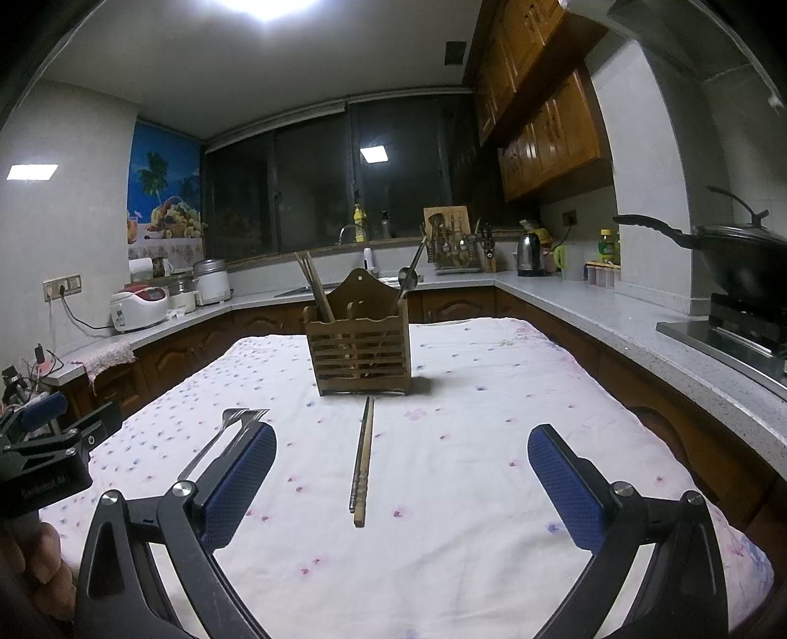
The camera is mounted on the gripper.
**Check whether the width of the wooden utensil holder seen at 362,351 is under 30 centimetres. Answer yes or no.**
Yes.

